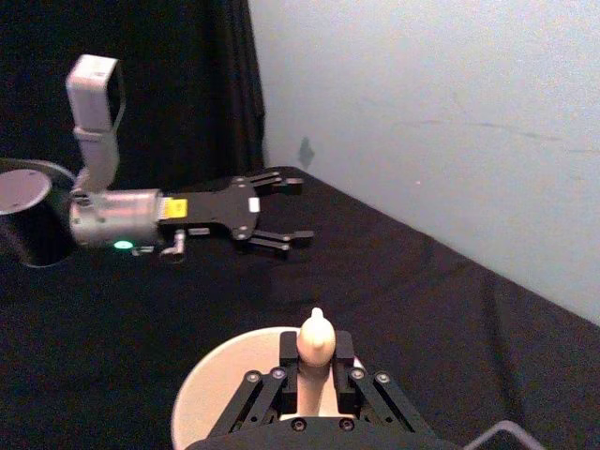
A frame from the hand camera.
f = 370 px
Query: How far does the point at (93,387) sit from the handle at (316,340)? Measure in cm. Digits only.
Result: 30.0
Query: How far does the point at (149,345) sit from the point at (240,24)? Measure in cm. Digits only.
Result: 76.8
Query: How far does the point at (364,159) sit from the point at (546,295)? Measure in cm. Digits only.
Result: 34.6
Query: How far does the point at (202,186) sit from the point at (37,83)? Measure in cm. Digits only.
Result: 38.9
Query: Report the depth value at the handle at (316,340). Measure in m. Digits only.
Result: 0.142
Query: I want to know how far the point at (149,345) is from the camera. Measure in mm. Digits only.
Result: 385
